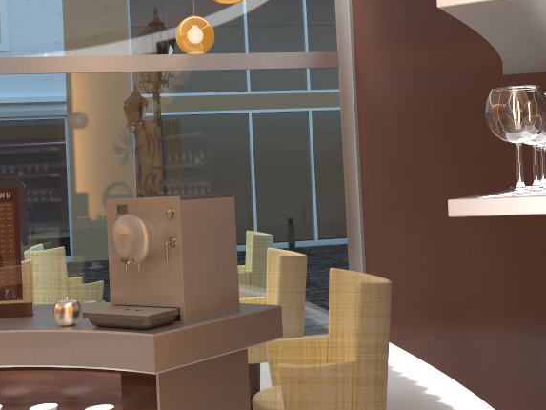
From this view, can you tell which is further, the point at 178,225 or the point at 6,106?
the point at 6,106

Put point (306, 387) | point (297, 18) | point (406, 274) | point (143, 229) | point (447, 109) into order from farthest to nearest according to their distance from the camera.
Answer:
point (297, 18) → point (406, 274) → point (447, 109) → point (306, 387) → point (143, 229)

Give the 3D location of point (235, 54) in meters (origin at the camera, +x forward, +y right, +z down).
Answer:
(7.46, -0.33, -1.33)

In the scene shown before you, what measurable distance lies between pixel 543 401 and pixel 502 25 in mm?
2583

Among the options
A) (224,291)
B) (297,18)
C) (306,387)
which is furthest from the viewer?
(297,18)

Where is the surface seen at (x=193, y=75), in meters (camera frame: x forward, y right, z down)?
(7.40, -0.70, -1.14)

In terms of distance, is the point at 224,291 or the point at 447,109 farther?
the point at 447,109

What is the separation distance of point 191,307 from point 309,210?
17.6 feet

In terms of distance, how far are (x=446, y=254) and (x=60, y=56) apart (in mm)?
3688

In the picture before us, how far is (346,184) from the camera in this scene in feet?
25.2

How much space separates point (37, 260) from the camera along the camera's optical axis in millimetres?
7171

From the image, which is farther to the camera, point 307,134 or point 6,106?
point 307,134

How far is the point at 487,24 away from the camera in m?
1.89

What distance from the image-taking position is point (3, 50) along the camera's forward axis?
7.09m

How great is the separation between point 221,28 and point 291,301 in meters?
3.04

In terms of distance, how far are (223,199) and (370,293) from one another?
145 centimetres

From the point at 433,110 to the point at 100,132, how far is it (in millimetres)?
2981

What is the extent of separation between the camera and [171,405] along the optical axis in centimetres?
225

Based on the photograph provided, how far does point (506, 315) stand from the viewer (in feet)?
15.0

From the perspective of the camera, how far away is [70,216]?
722 centimetres

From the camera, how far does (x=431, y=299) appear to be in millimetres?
6046

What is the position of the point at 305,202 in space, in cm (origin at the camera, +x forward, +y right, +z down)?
(761, 29, -2)

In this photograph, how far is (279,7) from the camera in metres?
7.54
